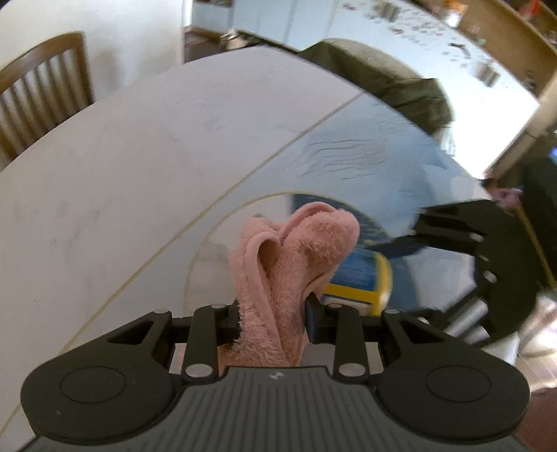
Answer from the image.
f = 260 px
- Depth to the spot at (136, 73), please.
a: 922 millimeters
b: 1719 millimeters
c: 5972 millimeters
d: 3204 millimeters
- a
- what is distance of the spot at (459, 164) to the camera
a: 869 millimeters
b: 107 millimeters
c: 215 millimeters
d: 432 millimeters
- d
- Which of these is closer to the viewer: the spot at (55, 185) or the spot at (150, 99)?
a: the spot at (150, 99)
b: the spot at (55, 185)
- b
